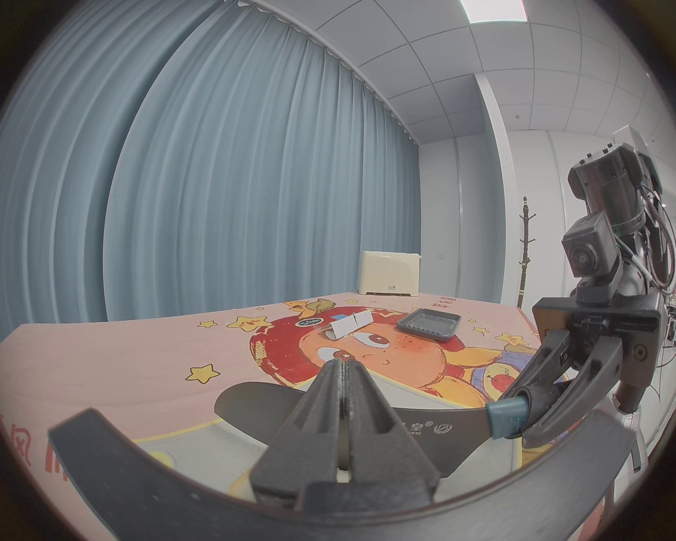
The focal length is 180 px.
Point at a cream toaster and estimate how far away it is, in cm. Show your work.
Pixel: (386, 273)
Opposite edges: (359, 272), (419, 275)
Size in the image = sqrt((419 - 359)^2 + (275 - 272)^2) = 60 px
True size: about 22.5 cm
Depth = focal length * true size / size in the image = 180 * 22.5 / 60 = 67.5 cm
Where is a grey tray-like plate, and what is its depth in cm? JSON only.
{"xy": [430, 324], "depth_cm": 35.0}
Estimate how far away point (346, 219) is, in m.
1.40
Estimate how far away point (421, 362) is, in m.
0.21
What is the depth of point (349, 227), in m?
1.43
